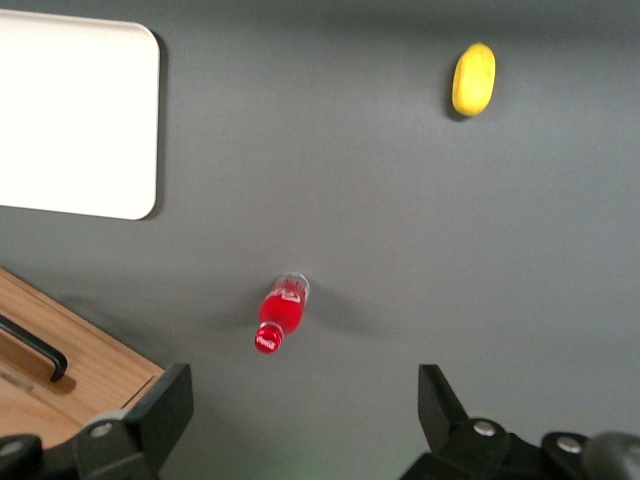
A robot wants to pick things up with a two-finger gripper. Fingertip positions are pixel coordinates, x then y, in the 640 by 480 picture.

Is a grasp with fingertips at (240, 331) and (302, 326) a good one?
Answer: Yes

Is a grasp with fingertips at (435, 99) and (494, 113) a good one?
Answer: Yes

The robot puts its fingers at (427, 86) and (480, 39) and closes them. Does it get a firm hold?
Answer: No

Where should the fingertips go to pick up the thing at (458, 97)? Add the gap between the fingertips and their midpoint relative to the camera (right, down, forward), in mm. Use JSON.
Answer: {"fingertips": [[445, 76], [495, 85]], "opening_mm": 67, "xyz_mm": [192, -210, 505]}

